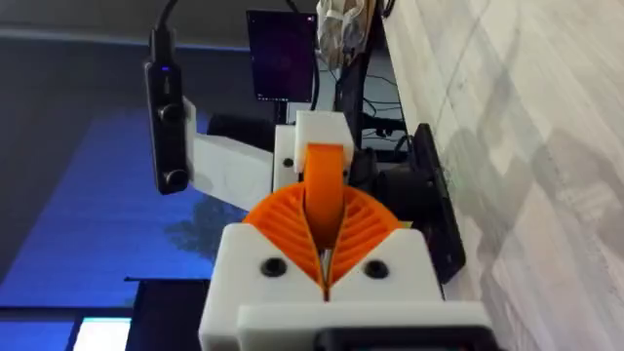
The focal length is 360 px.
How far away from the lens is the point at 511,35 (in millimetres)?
304

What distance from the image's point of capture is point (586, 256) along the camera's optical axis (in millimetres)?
218

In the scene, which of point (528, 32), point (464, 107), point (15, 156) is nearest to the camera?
point (528, 32)

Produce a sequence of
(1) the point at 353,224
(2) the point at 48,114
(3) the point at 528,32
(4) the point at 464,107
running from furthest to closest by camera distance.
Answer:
1. (2) the point at 48,114
2. (4) the point at 464,107
3. (3) the point at 528,32
4. (1) the point at 353,224

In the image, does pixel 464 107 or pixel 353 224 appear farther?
pixel 464 107

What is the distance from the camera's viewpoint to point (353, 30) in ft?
4.311

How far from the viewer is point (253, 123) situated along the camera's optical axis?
359 millimetres

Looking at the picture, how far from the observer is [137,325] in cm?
161.8

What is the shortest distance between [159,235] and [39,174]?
0.975 meters

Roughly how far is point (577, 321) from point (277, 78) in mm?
1870

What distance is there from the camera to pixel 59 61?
2954mm

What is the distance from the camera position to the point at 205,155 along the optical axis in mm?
320

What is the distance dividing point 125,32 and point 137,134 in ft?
3.456

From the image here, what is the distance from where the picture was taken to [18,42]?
3.043 metres

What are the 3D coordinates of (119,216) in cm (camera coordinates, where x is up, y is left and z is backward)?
(-30.4, 126.9, -229.7)

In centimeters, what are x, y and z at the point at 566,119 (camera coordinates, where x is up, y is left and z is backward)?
(3.4, -16.8, -23.8)

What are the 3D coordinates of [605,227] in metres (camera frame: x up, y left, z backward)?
(-0.033, -0.167, -0.206)

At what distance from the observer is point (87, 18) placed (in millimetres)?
2946

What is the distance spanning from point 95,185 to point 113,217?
292 millimetres

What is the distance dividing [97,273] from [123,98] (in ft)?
4.530

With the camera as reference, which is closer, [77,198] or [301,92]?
[301,92]

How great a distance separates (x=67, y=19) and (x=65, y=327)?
7.991ft

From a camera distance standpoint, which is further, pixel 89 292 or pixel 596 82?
pixel 89 292
